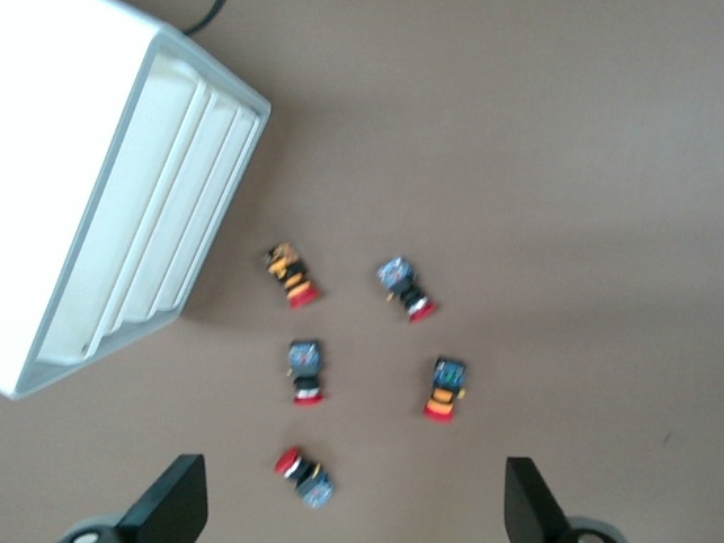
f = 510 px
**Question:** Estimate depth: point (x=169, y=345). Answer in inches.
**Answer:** approx. 26.1 in

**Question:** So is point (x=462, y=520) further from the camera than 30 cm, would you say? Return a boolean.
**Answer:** true

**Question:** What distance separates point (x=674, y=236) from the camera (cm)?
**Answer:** approx. 60.0 cm

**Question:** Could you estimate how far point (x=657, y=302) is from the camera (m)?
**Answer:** approx. 0.611 m

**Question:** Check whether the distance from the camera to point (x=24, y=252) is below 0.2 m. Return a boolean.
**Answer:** false

